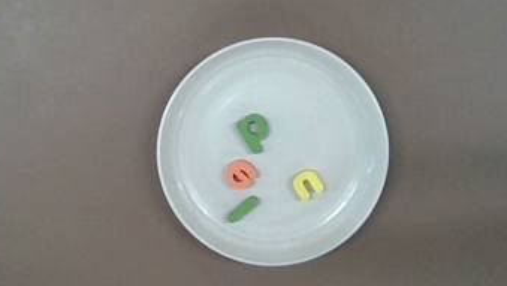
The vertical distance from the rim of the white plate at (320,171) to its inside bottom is 19 mm.
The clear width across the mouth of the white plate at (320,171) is 188 mm.
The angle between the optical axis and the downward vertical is 8°.
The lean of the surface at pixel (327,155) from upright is 88°.
